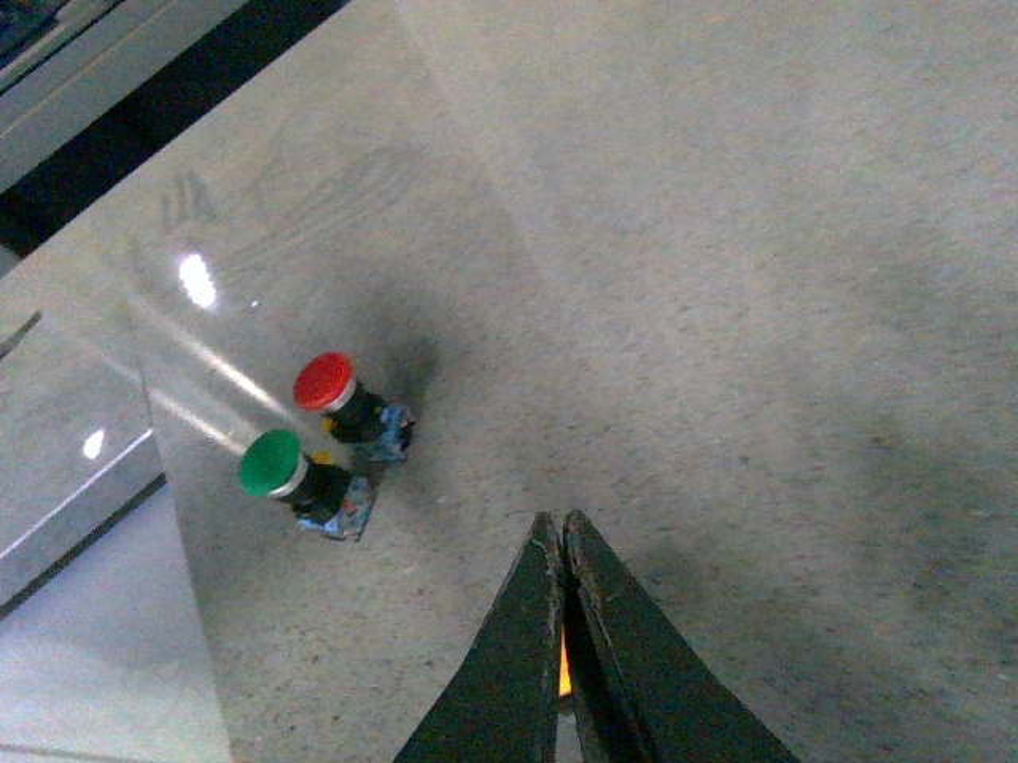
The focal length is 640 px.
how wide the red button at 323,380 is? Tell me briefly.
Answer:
The red button at 323,380 is roughly 39 mm across.
